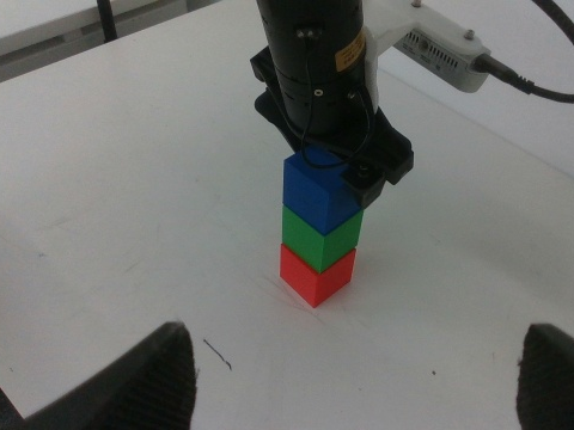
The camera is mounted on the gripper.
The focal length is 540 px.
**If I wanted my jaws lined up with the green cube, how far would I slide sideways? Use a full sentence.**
The lateral move that lines the hand up with the green cube is 0.6in to the left.

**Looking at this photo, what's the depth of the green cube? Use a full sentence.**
The camera is separated from the green cube by 17.8in.

